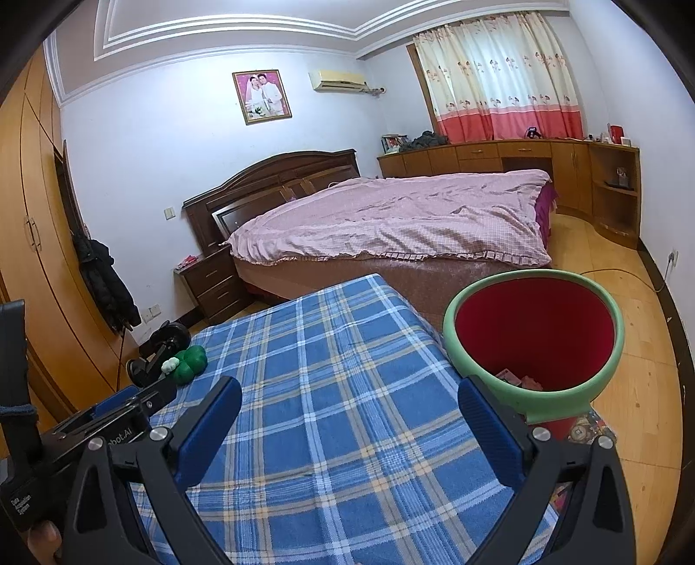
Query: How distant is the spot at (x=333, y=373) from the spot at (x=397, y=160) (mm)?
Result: I get 3510 mm.
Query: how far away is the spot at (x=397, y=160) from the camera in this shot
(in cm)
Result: The camera is 315.6 cm from the spot at (x=397, y=160).
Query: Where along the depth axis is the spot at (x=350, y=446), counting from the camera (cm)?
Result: Around 23.0 cm.
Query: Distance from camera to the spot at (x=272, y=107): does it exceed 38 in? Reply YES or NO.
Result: YES
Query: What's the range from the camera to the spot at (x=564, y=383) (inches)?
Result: 13.2 in from the camera.
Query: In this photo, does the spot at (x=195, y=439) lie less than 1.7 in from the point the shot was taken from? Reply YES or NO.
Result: NO
